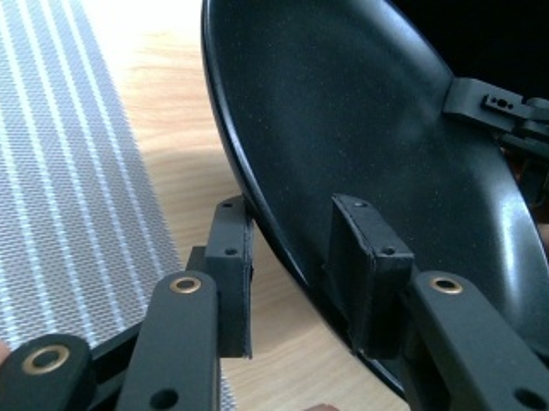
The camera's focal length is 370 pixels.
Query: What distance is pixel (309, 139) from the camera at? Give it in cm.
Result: 16.9 cm.
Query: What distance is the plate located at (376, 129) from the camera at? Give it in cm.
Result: 20.0 cm.
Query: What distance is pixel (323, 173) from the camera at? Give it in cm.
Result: 16.6 cm.
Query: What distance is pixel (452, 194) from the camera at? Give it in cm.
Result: 21.0 cm.
